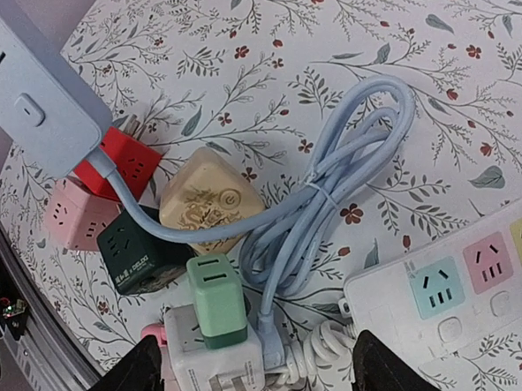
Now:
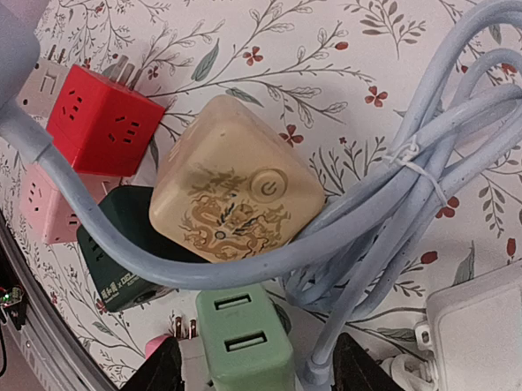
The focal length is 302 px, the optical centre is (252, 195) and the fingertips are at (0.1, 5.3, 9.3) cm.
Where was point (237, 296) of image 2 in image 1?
[211, 260]
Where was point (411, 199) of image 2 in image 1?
[311, 204]
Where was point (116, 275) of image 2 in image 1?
[128, 264]
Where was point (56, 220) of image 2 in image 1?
[77, 231]
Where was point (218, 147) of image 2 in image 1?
[202, 176]
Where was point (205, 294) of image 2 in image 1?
[191, 260]
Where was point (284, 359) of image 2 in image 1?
[237, 286]
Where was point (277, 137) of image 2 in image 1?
[238, 174]
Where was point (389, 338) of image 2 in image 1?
[321, 311]
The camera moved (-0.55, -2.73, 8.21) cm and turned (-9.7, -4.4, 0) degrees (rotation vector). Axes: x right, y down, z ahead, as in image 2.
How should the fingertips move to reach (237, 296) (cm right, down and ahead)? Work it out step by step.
Match in image 1: (211, 260)
Lens distortion: small
Without the rotation = (211, 260) rotated by (9.7, 4.4, 0) degrees = (235, 208)
Disparity in y = 208 − 296 = -88 px
Pixels from centre = 208 − 195 = 13 px
Depth = (focal length × move down − pixels from centre × move ahead) / disparity = (302 × (-2.73) − 13 × 8.21) / (-88) = (-824.46 − 106.73) / (-88) = -931.19 / (-88) = 10.6 cm
Right of the camera ≈ -0.5 cm
Down from the camera ≈ 3.7 cm
Offset = (right, down, depth) − fingertips = (-0.5, 3.7, 10.6) − (0.1, 5.3, 9.3) = (-0.6, -1.6, 1.3) cm
Between the fingers? no
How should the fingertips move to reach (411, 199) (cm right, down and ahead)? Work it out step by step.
Match in image 1: (311, 204)
Lens distortion: too large to triangulate
Estimated depth ≈ 9.8 cm
Right of the camera ≈ 5.7 cm
Down from the camera ≈ 0.2 cm
Offset = (right, down, depth) − fingertips = (5.7, 0.2, 9.8) − (0.1, 5.3, 9.3) = (5.6, -5.1, 0.5) cm
Between the fingers? no
